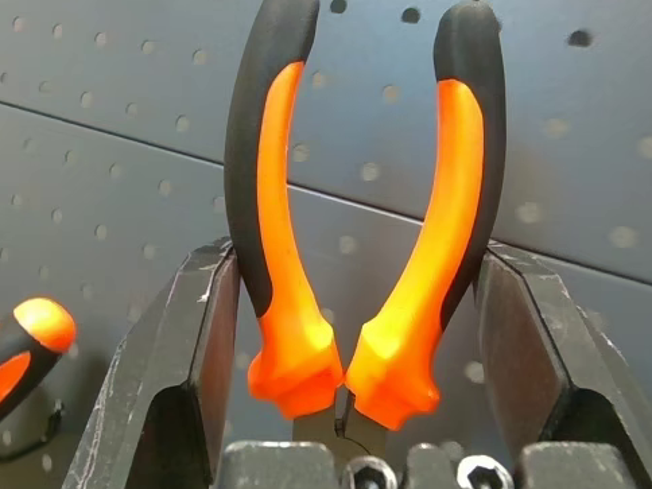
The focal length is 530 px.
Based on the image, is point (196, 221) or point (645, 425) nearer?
point (645, 425)

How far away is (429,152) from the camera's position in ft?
0.539

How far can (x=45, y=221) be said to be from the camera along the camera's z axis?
0.732 feet

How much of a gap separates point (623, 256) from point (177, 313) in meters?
0.117

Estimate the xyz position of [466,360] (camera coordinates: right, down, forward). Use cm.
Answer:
(4.1, 3.4, 16.0)

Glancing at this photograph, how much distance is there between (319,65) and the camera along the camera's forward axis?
178 millimetres

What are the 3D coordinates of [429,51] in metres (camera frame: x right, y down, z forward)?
(0.032, -0.060, 0.165)

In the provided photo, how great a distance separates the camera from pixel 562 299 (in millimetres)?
106

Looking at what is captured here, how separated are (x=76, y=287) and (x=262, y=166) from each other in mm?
137

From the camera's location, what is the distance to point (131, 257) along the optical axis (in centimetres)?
20.6

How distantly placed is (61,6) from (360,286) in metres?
0.178

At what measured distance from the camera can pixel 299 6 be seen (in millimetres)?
113

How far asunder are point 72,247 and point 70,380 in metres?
0.054

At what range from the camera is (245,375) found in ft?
0.612

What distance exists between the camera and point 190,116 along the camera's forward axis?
19.7 cm

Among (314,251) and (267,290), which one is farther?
(314,251)

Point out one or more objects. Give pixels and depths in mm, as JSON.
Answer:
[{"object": "orange-and-black pliers", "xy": [280, 171], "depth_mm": 119}]
